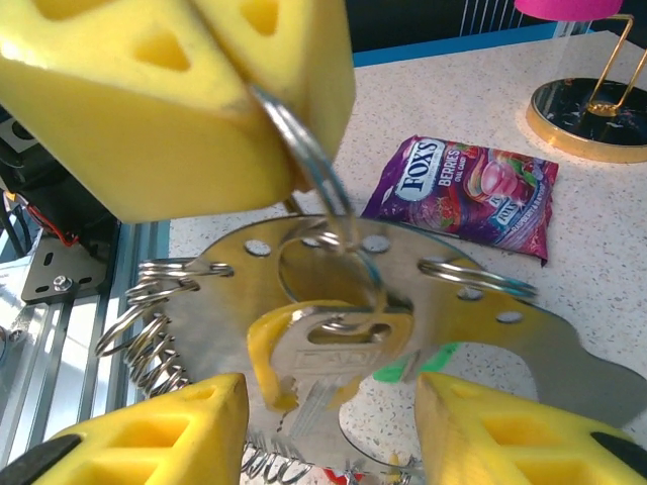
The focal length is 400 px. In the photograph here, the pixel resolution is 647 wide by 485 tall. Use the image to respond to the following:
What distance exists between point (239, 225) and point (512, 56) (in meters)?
0.513

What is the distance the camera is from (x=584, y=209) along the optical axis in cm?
37.7

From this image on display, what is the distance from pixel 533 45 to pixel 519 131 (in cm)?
26.5

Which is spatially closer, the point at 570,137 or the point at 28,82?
the point at 28,82

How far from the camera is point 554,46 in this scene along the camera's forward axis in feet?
2.039

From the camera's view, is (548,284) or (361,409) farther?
(548,284)

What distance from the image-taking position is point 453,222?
348 mm

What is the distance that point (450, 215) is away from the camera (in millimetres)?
348

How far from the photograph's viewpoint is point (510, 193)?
35.1 cm

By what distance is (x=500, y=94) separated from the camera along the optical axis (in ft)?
1.732

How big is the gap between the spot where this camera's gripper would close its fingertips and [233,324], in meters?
0.028

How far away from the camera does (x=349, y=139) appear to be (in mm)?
471

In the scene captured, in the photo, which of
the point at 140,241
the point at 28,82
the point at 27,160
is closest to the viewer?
the point at 28,82

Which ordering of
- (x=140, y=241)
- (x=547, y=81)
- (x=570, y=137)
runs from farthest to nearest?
(x=547, y=81) > (x=570, y=137) > (x=140, y=241)

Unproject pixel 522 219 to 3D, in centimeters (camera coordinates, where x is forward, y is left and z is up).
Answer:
(33.6, -16.8, 2.3)

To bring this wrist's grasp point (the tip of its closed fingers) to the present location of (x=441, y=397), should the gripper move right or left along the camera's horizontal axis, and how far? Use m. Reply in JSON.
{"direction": "right", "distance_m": 0.021}

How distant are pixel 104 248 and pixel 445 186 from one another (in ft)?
1.038

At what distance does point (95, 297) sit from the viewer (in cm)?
33.4

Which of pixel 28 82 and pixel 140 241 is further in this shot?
pixel 140 241

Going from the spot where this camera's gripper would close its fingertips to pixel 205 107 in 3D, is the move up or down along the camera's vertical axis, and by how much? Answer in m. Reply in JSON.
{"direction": "up", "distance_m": 0.049}

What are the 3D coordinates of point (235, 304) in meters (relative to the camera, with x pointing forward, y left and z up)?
(0.089, 0.020, -0.013)

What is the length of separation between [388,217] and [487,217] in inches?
3.37

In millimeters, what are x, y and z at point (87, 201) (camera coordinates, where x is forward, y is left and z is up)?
(350, 212, 40)

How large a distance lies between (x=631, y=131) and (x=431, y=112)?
0.712 feet

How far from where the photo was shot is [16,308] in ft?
1.076

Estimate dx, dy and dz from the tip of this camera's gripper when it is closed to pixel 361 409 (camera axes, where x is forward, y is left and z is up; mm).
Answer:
(170, -23, -74)

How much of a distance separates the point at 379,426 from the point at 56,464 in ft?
0.748
